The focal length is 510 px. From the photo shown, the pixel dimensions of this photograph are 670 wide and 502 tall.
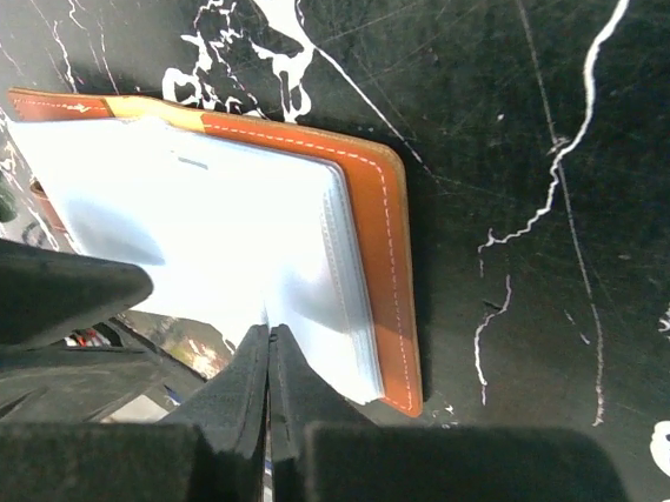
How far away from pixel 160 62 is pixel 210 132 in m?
0.02

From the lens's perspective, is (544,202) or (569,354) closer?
(544,202)

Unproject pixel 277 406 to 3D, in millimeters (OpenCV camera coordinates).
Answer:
(-10, 26, 85)

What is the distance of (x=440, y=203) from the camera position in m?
0.11

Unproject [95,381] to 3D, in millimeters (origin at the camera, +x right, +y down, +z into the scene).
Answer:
(-73, 40, 146)

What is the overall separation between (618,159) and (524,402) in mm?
78

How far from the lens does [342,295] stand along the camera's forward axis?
13.6cm

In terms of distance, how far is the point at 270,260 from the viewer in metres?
0.15

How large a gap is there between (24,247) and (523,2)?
16.6cm

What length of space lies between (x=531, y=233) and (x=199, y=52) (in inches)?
3.43

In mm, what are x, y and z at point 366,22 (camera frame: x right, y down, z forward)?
(5, -41, 94)

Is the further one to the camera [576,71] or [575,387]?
[575,387]

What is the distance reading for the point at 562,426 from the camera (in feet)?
0.45

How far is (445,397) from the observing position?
0.16 meters

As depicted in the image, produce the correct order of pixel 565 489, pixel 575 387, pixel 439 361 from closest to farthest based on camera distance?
pixel 565 489, pixel 575 387, pixel 439 361

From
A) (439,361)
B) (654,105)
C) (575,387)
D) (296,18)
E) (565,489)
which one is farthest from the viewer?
(439,361)

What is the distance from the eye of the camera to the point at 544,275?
109mm

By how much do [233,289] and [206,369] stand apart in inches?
5.86

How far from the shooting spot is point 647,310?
0.10m

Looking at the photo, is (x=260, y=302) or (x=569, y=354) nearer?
(x=569, y=354)

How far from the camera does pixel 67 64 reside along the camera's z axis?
163mm

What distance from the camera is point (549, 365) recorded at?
0.13m

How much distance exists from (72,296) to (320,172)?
0.12 metres
